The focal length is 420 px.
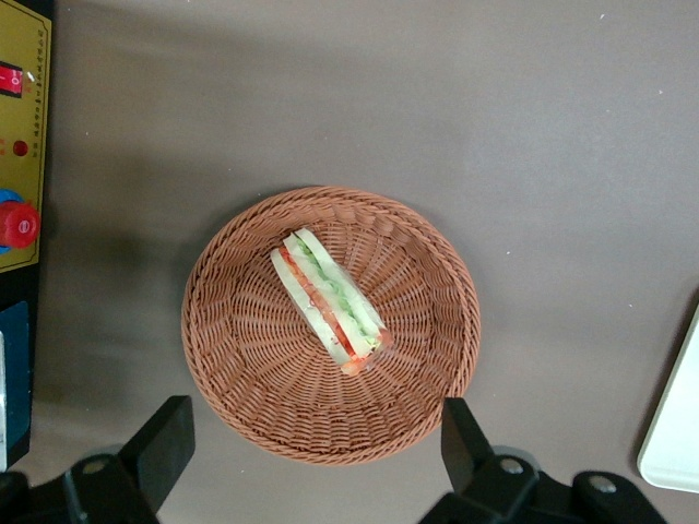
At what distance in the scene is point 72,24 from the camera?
15.60 inches

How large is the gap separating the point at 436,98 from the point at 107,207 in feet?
1.15

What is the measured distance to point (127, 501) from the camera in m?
0.09

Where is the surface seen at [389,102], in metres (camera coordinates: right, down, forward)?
(0.036, -0.160, 0.409)

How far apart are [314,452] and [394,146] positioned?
0.33 meters

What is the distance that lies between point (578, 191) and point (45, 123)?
528mm

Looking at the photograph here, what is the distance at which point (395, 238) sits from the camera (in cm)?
42.0

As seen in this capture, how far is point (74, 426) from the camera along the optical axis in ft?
1.66

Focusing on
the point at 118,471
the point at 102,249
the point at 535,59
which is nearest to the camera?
the point at 118,471

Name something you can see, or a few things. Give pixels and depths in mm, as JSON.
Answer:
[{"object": "round reddish-brown basket", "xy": [240, 360], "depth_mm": 468}, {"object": "sandwich", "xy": [328, 297], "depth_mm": 364}, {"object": "cream tray", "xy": [672, 437], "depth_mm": 492}, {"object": "black-and-yellow control box", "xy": [20, 131], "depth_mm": 371}]

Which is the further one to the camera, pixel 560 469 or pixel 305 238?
pixel 560 469

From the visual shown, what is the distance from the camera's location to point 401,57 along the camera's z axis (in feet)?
1.31

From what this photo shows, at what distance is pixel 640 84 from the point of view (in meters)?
0.40

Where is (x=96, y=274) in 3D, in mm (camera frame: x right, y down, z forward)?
(-277, 7, 456)

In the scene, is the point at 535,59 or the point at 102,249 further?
the point at 102,249

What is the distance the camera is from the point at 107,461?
4.24 inches

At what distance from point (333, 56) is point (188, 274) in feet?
0.88

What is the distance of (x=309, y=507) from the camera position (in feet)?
1.74
